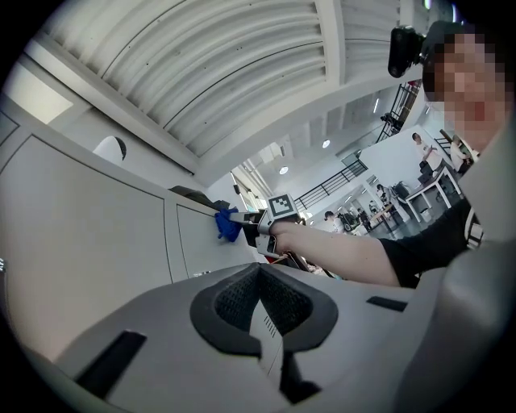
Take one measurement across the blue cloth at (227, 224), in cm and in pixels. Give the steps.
Real size: about 10.1 cm
Edges: (225, 208), (231, 242)
Size in the image = sqrt((231 - 225)^2 + (242 - 208)^2) = 35 px
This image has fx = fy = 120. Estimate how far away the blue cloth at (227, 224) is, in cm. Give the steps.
Depth = focal length * real size / size in the image = 120 * 10.1 / 35 = 34.6 cm
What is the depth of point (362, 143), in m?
5.474
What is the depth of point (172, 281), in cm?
14.0
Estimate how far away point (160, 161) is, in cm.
83.4
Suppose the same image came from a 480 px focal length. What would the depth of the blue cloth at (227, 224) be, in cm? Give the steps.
Depth = focal length * real size / size in the image = 480 * 10.1 / 35 = 138.5 cm
